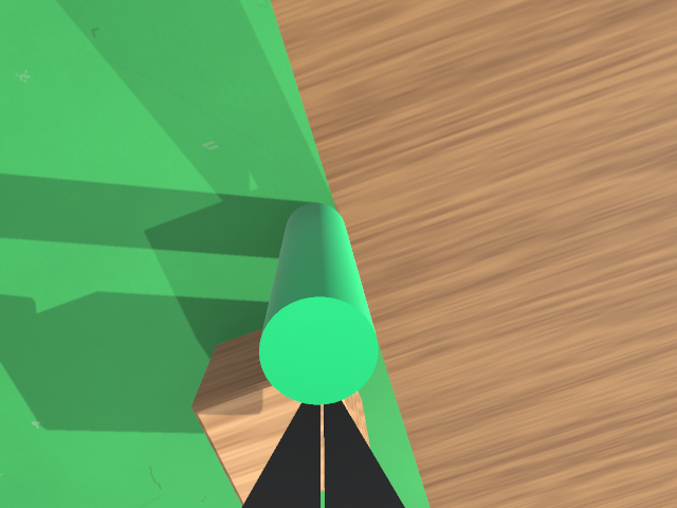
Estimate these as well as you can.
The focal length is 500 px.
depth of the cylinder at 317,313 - 8 centimetres
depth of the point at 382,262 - 17 centimetres
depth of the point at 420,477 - 19 centimetres
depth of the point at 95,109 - 15 centimetres
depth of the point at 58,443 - 18 centimetres
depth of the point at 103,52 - 15 centimetres
